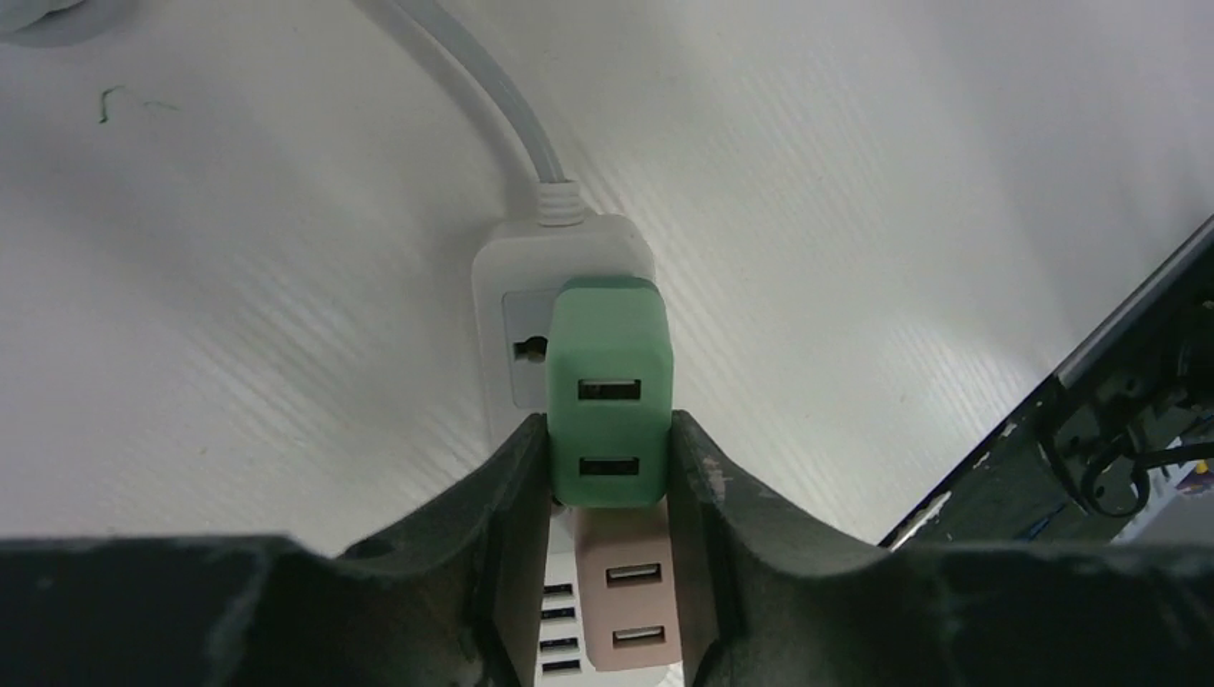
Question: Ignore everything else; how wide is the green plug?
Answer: 26 mm

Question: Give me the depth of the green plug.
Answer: 125 mm

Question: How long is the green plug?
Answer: 53 mm

